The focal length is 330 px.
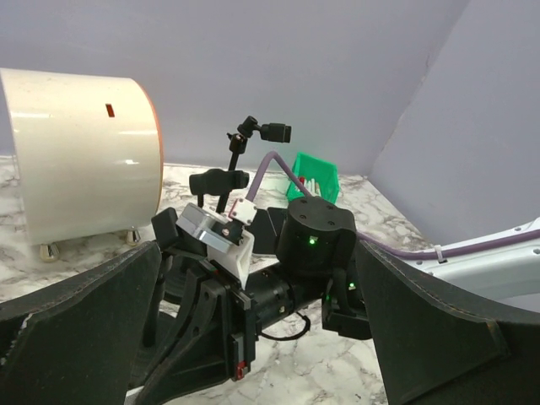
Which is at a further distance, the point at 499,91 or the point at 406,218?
the point at 406,218

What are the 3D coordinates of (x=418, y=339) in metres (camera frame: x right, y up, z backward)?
(0.038, -0.035, -0.086)

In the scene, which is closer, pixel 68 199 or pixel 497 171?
pixel 68 199

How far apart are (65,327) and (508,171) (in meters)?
0.970

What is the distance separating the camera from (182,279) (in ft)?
1.752

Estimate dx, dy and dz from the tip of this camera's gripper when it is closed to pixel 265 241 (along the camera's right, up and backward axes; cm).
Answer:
(-0.9, -5.4, -54.5)

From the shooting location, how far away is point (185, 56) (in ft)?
2.236

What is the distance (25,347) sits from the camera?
0.225ft

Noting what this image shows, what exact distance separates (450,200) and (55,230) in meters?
0.939

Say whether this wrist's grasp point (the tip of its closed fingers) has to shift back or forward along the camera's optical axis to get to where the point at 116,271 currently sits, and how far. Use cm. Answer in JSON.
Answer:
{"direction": "back", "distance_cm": 4.2}

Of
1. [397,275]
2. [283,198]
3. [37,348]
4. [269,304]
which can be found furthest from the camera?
[283,198]

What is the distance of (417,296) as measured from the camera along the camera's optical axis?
8.6 centimetres

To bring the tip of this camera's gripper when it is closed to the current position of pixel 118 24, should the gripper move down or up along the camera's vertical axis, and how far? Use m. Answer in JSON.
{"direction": "up", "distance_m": 0.353}

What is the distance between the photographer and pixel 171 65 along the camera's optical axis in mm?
682

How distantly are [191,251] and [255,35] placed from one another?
22.32 inches

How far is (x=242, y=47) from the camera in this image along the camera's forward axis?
717mm

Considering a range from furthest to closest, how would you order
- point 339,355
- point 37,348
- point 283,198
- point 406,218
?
point 406,218 → point 283,198 → point 339,355 → point 37,348

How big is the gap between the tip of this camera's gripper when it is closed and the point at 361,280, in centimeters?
4.7

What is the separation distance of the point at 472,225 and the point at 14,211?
3.375ft

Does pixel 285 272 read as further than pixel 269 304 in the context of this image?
Yes

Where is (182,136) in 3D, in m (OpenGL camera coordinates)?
(-0.218, 0.170, -0.798)

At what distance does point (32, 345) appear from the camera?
2.77 inches

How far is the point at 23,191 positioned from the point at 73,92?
14.0 cm

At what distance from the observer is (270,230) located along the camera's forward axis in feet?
2.389

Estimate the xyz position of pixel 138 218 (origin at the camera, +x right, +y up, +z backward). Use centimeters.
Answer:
(-20.7, -1.8, -51.0)

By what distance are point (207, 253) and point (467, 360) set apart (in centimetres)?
27.7

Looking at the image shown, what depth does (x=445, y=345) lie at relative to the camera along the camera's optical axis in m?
0.073
